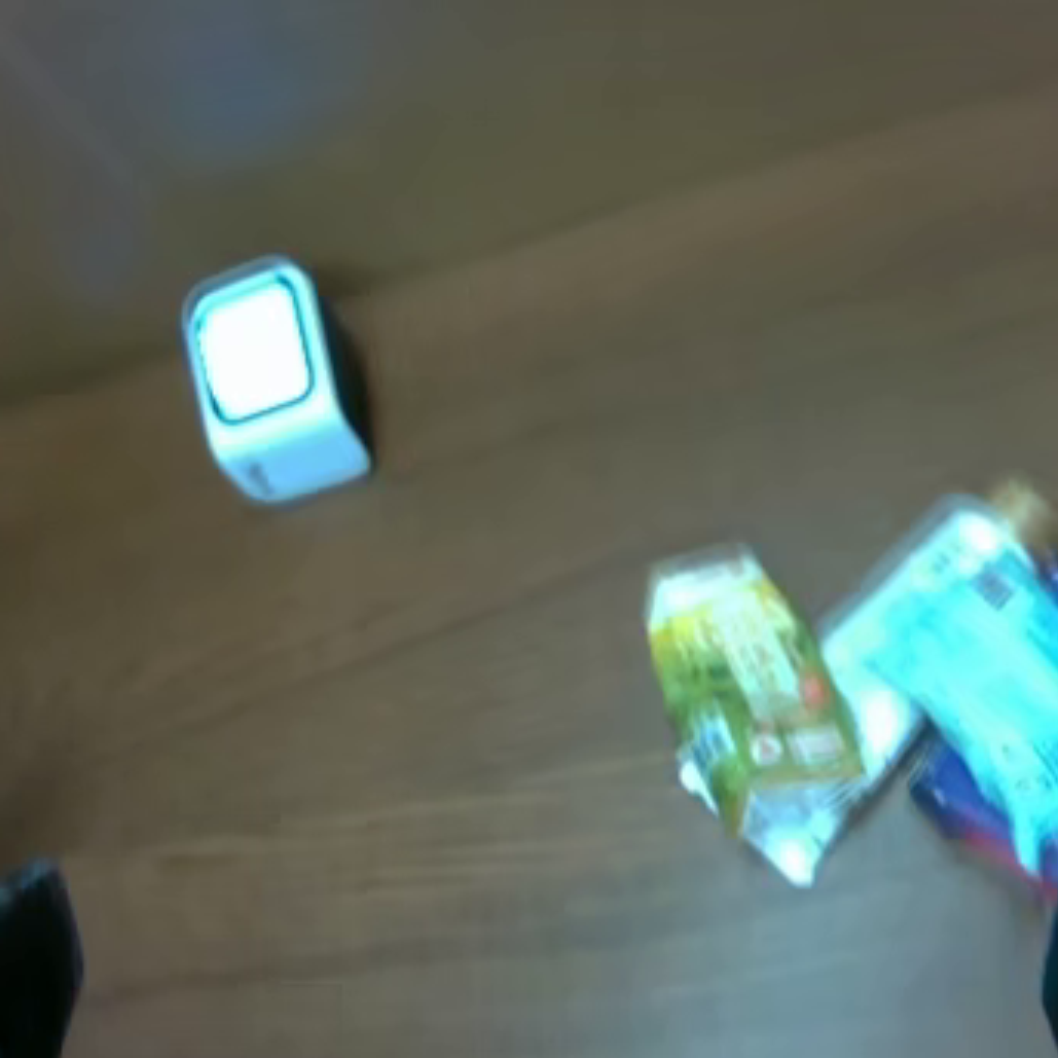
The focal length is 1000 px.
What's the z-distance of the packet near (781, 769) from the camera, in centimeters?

42.6 centimeters.

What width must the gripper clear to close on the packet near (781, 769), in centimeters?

8.1 centimeters.

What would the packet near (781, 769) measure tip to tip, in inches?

5.9 inches.

